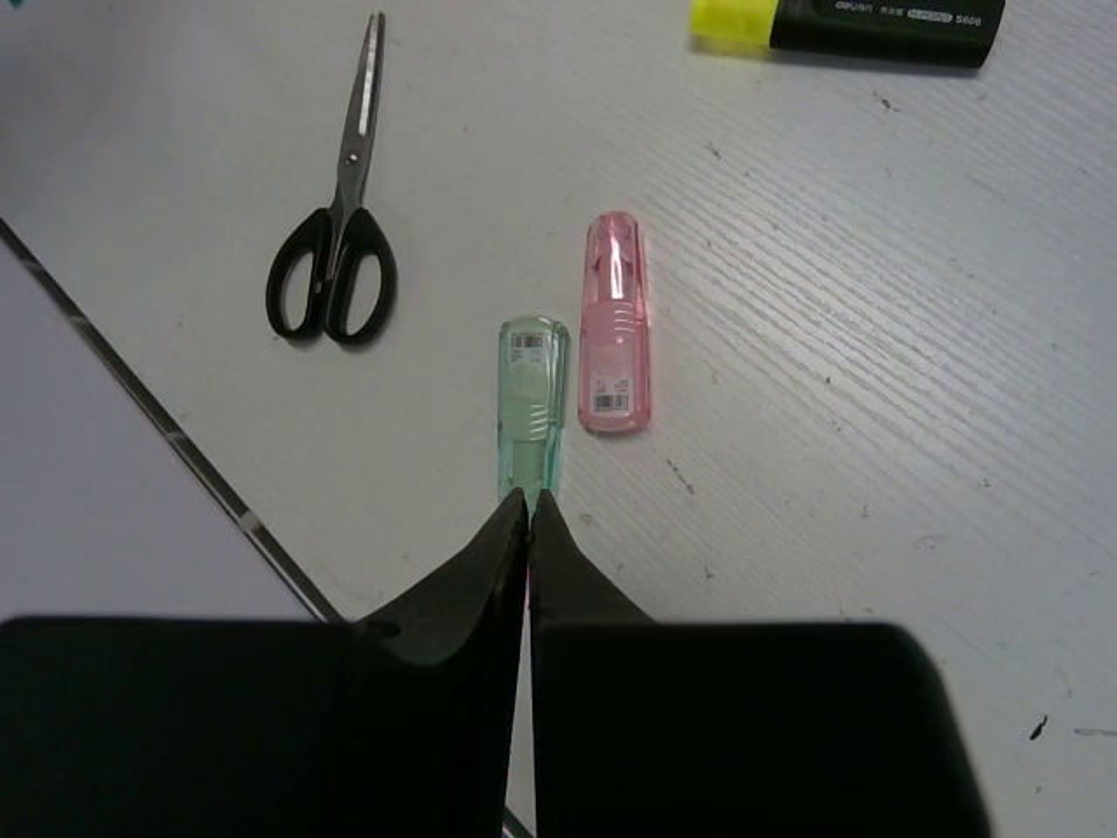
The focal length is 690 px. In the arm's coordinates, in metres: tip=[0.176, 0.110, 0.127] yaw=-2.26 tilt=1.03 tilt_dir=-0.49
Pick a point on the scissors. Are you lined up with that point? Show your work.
Scissors: at (339, 234)
Spot straight below the gripper: (636, 507)
Offset right in the image ≈ -0.133 m
Offset up in the image ≈ 0.121 m
Image right, in the arm's axes = (cos(yaw), sin(yaw)) = (cos(-2.26), sin(-2.26)) = (-0.636, -0.772)
Image up, in the arm's axes = (-sin(yaw), cos(yaw)) = (0.772, -0.636)
Move = offset right × image right + offset up × image up = -0.133 × (-0.636, -0.772) + 0.121 × (0.772, -0.636) = (0.178, 0.026) m
New position = tip + move = (0.176, 0.110) + (0.178, 0.026) = (0.354, 0.136) m
Length of the move = √(0.178² + 0.026²) = 0.180 m
Lined up (within 0.02 m)? 0.180 ≥ 0.02, so no
